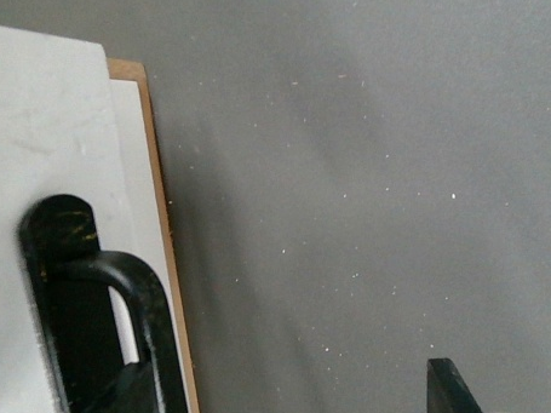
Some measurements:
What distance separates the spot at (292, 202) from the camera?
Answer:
300 mm.
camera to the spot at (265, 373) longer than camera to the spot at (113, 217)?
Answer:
Yes.
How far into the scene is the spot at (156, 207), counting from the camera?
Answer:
325 mm.
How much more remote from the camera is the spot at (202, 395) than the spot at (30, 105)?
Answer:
212 mm.
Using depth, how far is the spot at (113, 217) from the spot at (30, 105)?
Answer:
47 mm.
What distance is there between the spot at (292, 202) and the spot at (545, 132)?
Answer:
152 mm.
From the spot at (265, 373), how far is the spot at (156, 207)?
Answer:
139 mm.
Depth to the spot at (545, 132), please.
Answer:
238 mm.
